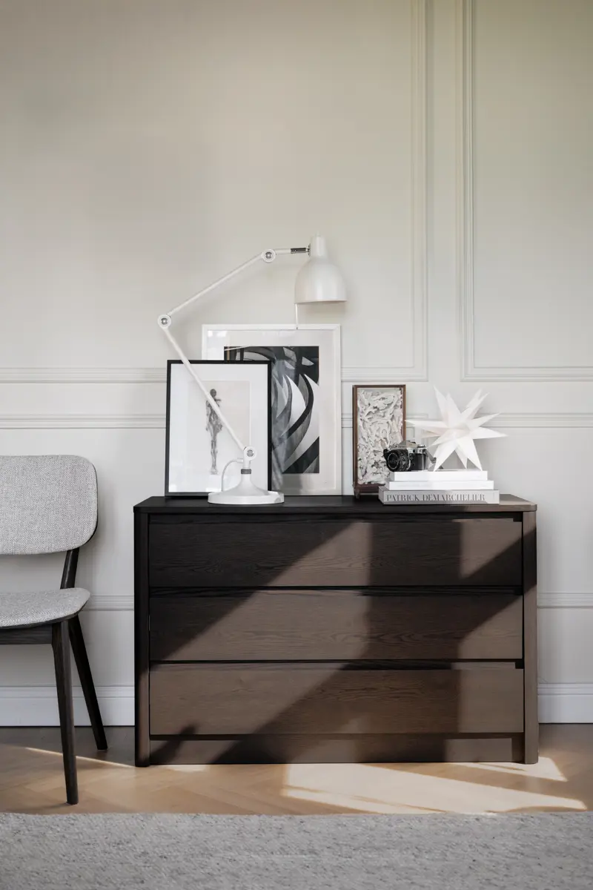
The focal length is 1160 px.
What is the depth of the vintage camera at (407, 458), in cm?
333.0
